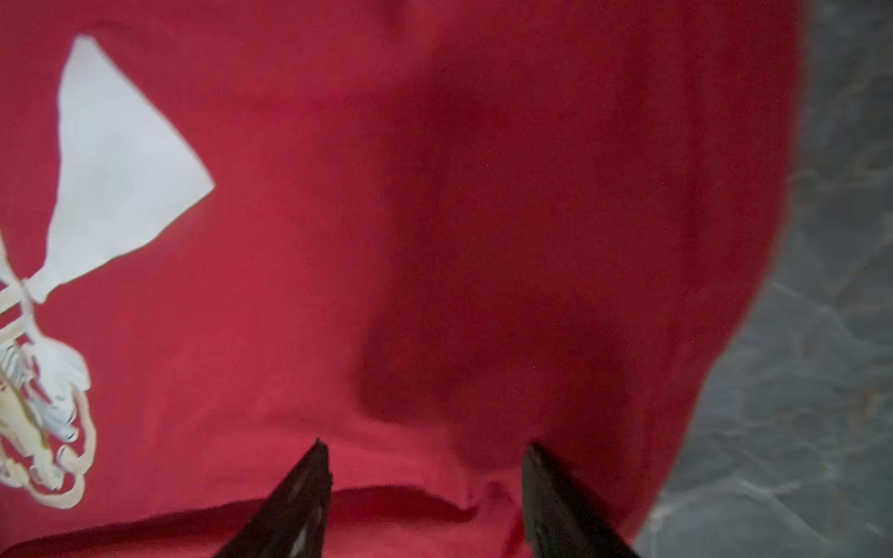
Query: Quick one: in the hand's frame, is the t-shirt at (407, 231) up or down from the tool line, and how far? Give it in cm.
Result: 6 centimetres up
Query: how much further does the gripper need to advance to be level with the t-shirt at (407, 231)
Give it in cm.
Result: 2 centimetres
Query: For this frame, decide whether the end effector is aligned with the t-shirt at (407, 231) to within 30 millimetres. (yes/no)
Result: No
